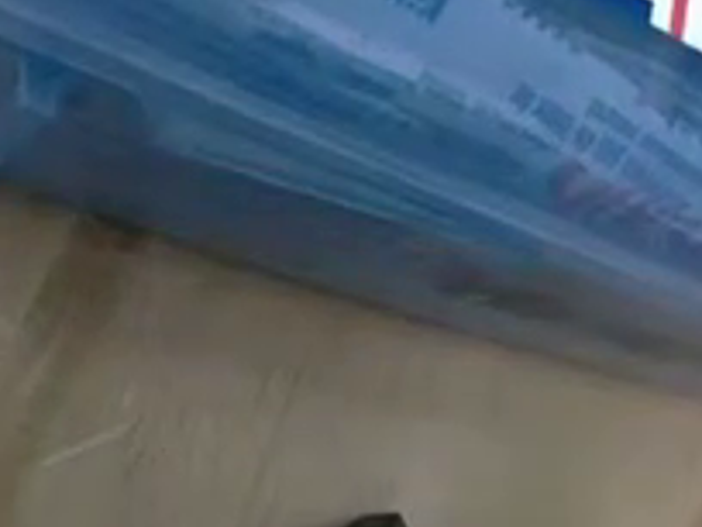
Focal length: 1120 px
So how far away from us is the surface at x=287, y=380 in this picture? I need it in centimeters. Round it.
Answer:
Approximately 10 cm
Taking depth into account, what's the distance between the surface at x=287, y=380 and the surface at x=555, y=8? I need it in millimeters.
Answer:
Approximately 44 mm
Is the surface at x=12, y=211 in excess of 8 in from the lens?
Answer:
No
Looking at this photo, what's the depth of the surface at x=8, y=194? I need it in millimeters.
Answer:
Approximately 91 mm
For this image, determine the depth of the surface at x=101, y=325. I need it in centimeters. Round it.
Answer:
Approximately 9 cm
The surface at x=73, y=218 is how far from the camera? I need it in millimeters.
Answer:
Approximately 93 mm
